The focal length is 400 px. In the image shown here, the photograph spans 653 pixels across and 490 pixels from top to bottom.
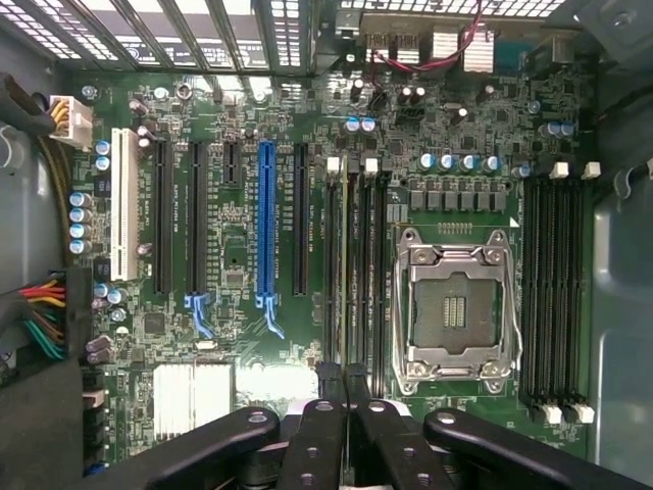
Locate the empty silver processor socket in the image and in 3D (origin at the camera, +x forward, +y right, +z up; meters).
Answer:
[452, 305], at (0.247, 0.078, -0.035)

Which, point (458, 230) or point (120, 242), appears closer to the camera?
point (120, 242)

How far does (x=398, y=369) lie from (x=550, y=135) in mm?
173

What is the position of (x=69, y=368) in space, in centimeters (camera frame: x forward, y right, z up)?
(20.7, -13.3, -6.2)

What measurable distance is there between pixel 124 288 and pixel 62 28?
0.14 m

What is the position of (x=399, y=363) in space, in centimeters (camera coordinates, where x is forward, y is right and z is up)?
(24.8, 4.5, -7.0)

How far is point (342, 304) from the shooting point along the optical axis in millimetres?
241

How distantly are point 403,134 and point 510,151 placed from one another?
2.72 inches

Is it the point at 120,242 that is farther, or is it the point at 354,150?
the point at 354,150

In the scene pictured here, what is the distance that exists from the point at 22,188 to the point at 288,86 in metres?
0.15

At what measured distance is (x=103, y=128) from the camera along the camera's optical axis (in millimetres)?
237

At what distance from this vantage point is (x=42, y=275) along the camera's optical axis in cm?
21.9

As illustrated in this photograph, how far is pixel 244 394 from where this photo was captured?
0.24 m

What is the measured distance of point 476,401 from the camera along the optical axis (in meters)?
0.25

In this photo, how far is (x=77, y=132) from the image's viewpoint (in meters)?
0.22

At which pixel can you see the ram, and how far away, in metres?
(346, 264), 0.244 metres

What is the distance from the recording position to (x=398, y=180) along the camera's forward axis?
247 millimetres

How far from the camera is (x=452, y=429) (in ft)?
0.31
